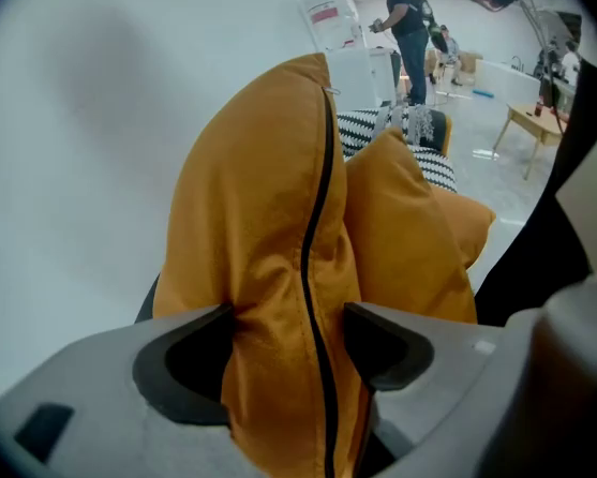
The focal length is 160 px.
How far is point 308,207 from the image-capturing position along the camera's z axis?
0.308 ft

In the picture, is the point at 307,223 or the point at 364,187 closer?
the point at 307,223

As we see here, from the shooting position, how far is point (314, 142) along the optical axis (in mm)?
93

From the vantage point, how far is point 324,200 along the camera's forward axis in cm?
9.7

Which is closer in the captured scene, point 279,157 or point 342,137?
point 279,157

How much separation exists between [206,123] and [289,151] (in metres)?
0.420

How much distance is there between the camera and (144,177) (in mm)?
247

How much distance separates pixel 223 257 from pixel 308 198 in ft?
0.195

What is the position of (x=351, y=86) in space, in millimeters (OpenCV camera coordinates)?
(350, -968, 761)

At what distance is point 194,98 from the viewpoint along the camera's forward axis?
0.279 m

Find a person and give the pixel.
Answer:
(411, 19)

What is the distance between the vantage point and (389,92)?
53.30 inches

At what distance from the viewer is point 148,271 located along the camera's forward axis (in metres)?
0.287

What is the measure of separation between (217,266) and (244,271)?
0.018 m

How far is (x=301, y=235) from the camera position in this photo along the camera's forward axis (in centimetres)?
9.3

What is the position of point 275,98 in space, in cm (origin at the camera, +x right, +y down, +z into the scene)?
(-1.5, -10.0, 9.0)

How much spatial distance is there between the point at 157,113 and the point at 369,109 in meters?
0.782
